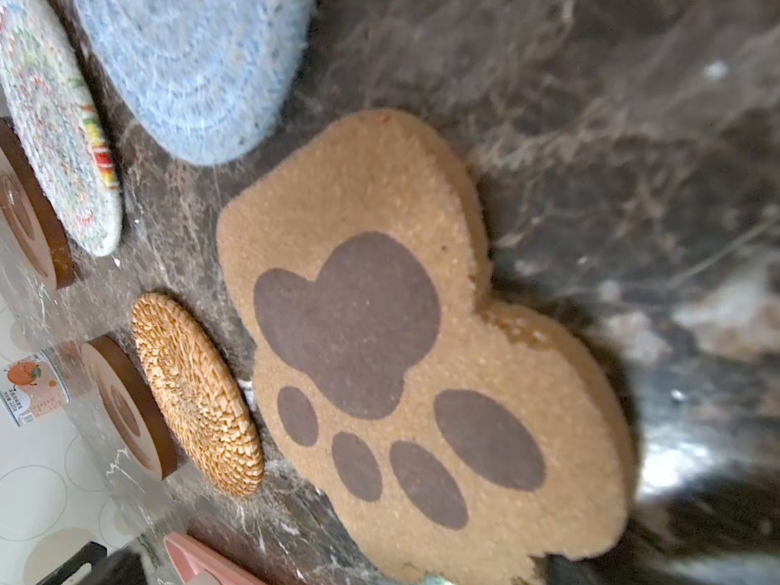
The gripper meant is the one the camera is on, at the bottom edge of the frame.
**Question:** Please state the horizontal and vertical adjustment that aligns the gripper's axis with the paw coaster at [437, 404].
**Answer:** The planar move that aligns the end effector with the paw coaster at [437, 404] is 2.1 cm right and 2.9 cm up.

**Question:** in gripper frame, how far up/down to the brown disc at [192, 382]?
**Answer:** The up/down offset of the brown disc at [192, 382] from the tool axis, in the gripper's frame, is 2.7 cm down.

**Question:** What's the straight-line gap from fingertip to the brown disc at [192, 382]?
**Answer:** The gap between the jaw tips and the brown disc at [192, 382] is about 13.4 cm.

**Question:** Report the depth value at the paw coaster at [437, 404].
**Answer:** From the lens, the paw coaster at [437, 404] is about 9.7 cm away.

